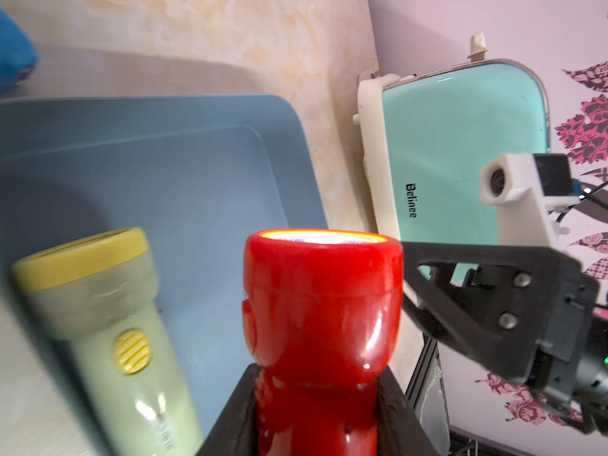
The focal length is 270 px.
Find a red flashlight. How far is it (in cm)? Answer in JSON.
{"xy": [323, 297], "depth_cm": 6.3}
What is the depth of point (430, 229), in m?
0.344
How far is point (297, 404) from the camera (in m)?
0.066
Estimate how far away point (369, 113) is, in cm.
31.7
